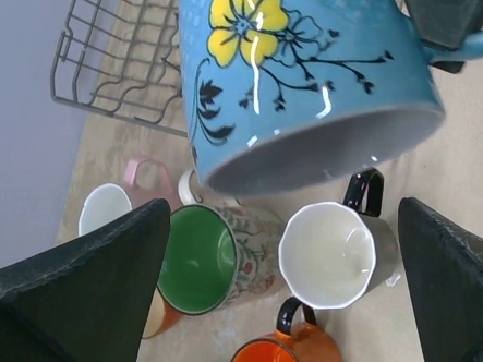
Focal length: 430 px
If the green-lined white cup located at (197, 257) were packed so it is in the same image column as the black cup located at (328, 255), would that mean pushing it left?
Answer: No.
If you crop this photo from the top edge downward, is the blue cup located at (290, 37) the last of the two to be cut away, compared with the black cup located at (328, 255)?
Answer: No.
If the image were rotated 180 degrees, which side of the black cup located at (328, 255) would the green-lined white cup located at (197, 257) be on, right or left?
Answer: Right.
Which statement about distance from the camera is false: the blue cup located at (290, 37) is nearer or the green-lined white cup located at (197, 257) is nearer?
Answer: The green-lined white cup is nearer.
